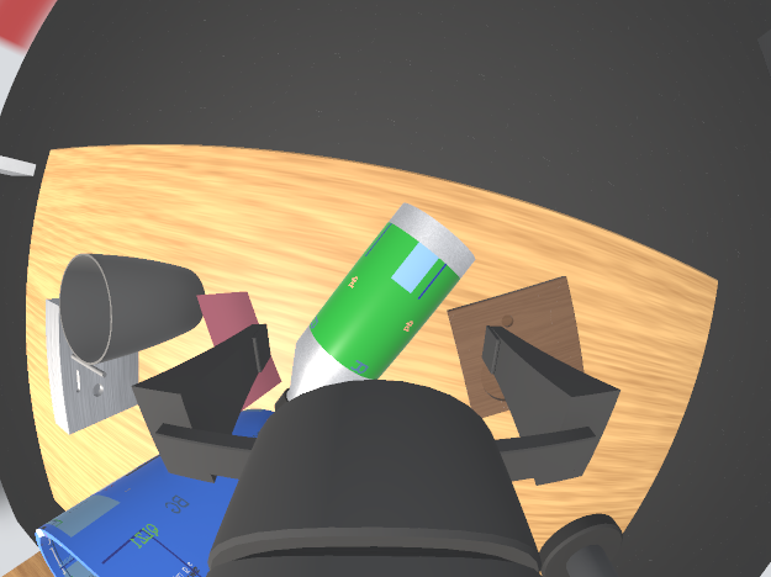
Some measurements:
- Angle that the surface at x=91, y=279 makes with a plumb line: 1 degree
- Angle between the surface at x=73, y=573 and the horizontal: 90 degrees
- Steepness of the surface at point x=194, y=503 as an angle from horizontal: 89 degrees
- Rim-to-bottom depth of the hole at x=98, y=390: 5 millimeters
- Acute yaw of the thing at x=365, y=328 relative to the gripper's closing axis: 52 degrees
